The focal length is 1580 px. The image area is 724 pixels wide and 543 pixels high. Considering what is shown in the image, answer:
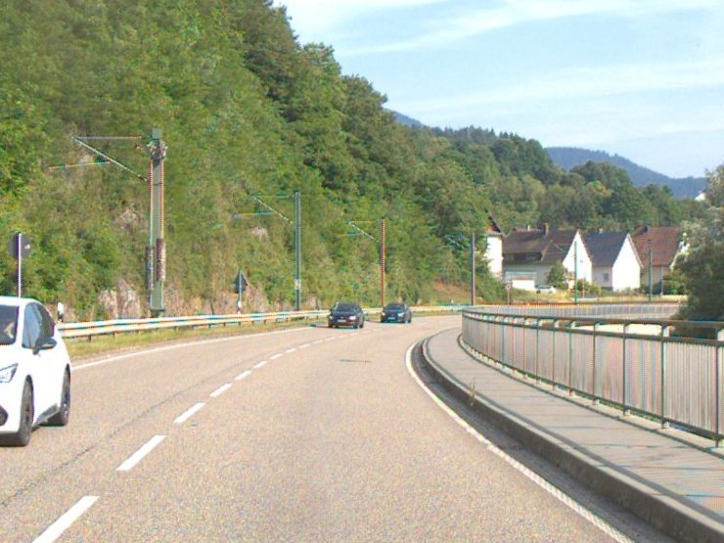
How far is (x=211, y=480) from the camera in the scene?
1377 cm

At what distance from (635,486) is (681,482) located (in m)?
0.36

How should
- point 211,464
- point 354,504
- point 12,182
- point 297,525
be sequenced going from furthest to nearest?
point 12,182, point 211,464, point 354,504, point 297,525

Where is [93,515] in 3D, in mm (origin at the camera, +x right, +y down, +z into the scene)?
(-1948, 1684, 11400)

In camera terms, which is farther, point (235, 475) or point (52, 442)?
point (52, 442)

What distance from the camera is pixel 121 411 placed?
22095 millimetres

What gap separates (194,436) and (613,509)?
7.09 metres

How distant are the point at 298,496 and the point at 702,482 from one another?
10.6 feet

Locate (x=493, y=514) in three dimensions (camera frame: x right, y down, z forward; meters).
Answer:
(1.00, 1.76, 11.98)

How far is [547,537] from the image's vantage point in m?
10.7

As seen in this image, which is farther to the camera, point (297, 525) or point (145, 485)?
point (145, 485)

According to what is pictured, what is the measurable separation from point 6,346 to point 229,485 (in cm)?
525

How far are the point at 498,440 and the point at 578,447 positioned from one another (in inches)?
116

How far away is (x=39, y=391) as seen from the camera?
1748 cm

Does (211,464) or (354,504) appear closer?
(354,504)

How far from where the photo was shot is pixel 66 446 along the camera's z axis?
16.7 meters

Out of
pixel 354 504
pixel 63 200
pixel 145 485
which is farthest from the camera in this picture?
pixel 63 200

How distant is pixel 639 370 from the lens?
64.4 ft

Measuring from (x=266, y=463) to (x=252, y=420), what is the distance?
5574 millimetres

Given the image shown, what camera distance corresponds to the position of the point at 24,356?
17.5m

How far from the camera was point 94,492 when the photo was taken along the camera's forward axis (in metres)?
12.6

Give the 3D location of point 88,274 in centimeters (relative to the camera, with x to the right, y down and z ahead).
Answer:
(-1363, 15, 7855)

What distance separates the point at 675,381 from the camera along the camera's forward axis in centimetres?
1773
